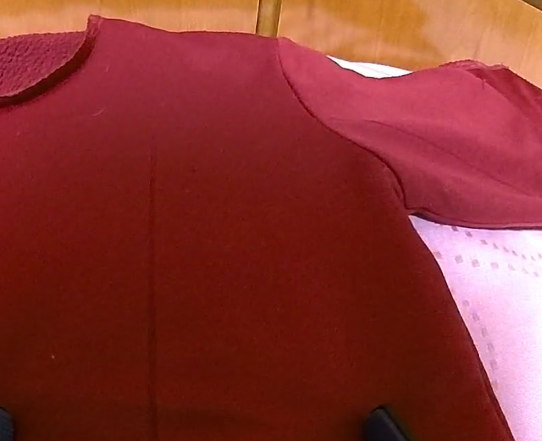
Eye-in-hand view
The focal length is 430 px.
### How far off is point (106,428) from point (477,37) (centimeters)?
Approx. 51.5 centimeters.

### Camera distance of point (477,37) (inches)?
Approx. 16.8 inches.

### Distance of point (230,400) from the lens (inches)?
Approx. 4.0 inches.

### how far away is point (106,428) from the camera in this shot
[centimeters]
Approx. 9.2 centimeters.

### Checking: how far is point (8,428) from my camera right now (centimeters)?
Approx. 8.2 centimeters.

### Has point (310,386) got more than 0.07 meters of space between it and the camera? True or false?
True.

